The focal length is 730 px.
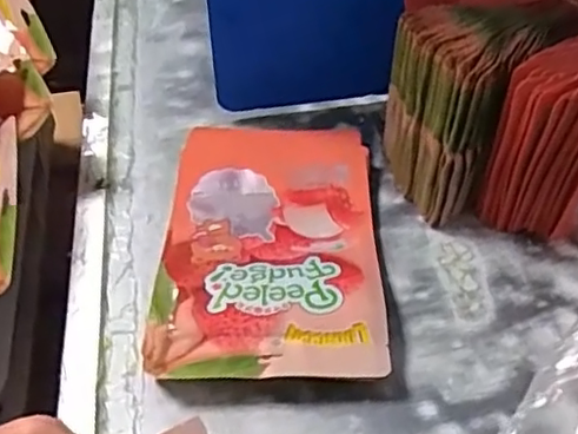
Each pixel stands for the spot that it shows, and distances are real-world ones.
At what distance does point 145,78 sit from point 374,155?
0.857ft

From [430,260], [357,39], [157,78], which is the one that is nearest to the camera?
[430,260]

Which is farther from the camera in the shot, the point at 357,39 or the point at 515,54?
the point at 357,39

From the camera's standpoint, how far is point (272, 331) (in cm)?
50.2

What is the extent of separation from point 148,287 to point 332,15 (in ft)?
0.89

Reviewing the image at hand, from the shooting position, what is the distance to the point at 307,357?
1.615ft

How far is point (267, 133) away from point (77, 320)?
0.764ft

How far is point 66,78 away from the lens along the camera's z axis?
3.488ft

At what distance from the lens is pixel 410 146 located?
1.907ft

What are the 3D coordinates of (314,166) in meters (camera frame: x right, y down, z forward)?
(0.023, -0.043, 0.628)

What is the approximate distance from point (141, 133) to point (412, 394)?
0.35 m

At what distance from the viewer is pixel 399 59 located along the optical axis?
556mm

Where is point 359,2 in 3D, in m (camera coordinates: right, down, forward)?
(0.060, -0.181, 0.609)

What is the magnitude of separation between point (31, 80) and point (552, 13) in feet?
1.38

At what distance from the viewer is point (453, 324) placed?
0.54 metres

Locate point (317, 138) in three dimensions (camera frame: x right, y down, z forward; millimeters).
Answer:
(26, -70, 651)

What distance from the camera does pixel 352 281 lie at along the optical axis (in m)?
0.54

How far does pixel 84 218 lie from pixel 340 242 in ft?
0.70

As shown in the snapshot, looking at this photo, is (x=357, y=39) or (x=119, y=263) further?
(x=357, y=39)

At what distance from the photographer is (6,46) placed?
25.15 inches

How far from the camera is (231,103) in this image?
2.252 feet

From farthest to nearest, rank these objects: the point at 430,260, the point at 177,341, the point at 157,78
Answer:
the point at 157,78, the point at 430,260, the point at 177,341
